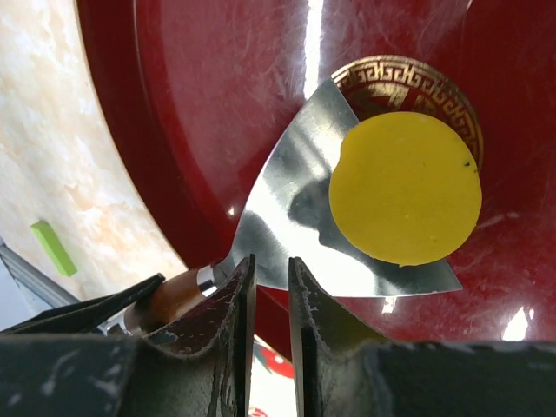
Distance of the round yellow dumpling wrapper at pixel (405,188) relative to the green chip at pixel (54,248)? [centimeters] about 46.1 cm
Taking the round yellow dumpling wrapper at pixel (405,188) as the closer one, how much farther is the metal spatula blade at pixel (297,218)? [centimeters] about 3.7 cm
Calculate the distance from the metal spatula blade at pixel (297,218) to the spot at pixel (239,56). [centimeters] about 7.5 cm
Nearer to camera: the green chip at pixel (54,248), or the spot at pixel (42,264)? the green chip at pixel (54,248)
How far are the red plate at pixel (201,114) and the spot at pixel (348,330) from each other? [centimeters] about 14.9 cm
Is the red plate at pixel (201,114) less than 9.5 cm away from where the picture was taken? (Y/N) N
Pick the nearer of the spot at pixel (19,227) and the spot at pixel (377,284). the spot at pixel (377,284)
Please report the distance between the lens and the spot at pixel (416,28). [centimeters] about 11.9 cm
